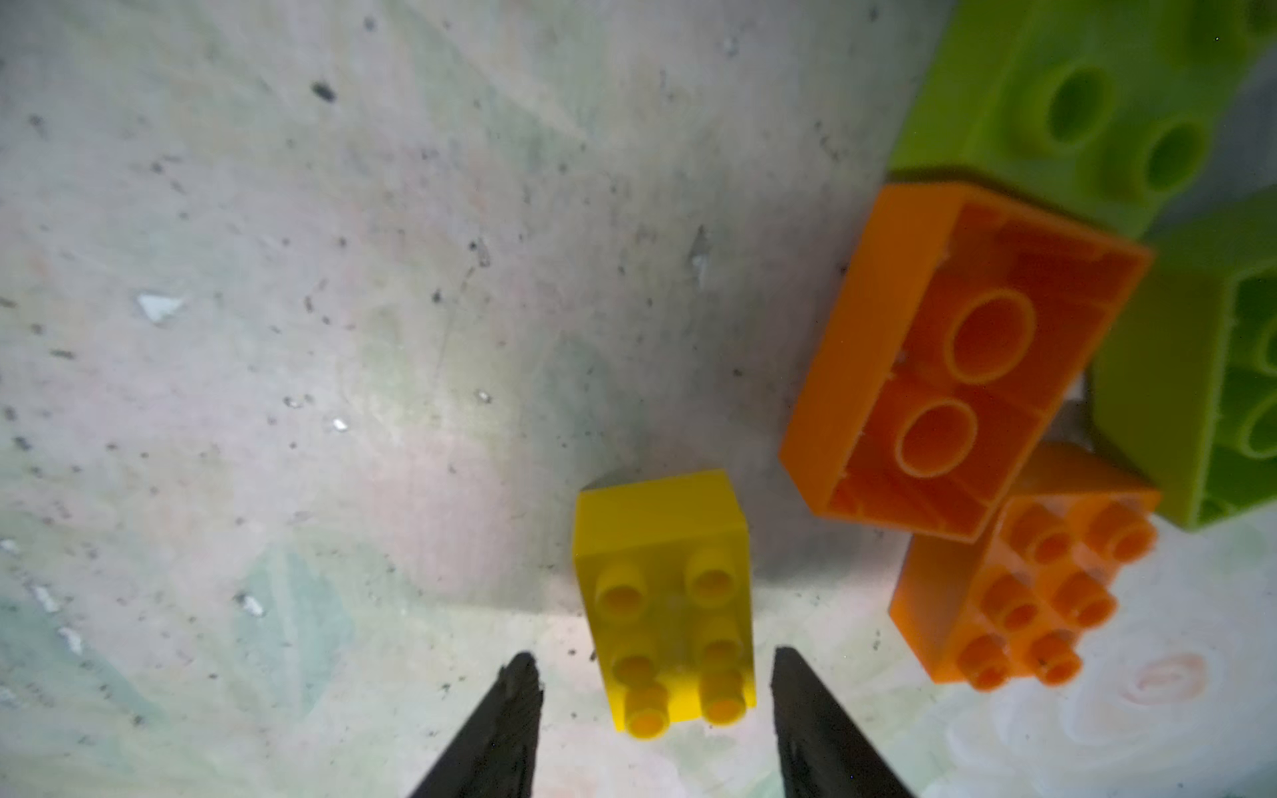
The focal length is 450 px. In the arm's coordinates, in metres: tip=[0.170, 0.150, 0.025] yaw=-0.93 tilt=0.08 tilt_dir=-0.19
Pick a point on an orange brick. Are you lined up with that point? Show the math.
Orange brick: pixel (986, 289)
Where the gripper would land: (642, 605)
Error right in the image ≈ 0.046 m
Error up in the image ≈ 0.074 m
Image right, in the arm's axes = (cos(yaw), sin(yaw)) = (cos(-0.93), sin(-0.93)) = (0.598, -0.802)
Image up, in the arm's axes = (-sin(yaw), cos(yaw)) = (0.802, 0.598)
Move = error right × image right + error up × image up = 0.046 × (0.598, -0.802) + 0.074 × (0.802, 0.598) = (0.087, 0.007) m
Goal = tip + move = (0.170, 0.150) + (0.087, 0.007) = (0.257, 0.157) m
Length of the move = √(0.087² + 0.007²) = 0.087 m
Lined up (within 0.02 m)? 0.087 ≥ 0.02, so no
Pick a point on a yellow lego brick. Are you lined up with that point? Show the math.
Yellow lego brick: pixel (685, 577)
Where the gripper would land: (642, 605)
Error right in the image ≈ 0.006 m
Error up in the image ≈ 0.027 m
Image right, in the arm's axes = (cos(yaw), sin(yaw)) = (cos(-0.93), sin(-0.93)) = (0.598, -0.802)
Image up, in the arm's axes = (-sin(yaw), cos(yaw)) = (0.802, 0.598)
Move = error right × image right + error up × image up = 0.006 × (0.598, -0.802) + 0.027 × (0.802, 0.598) = (0.025, 0.011) m
Goal = tip + move = (0.170, 0.150) + (0.025, 0.011) = (0.195, 0.161) m
Length of the move = √(0.025² + 0.011²) = 0.027 m
Lined up (within 0.02 m)? 0.027 ≥ 0.02, so no
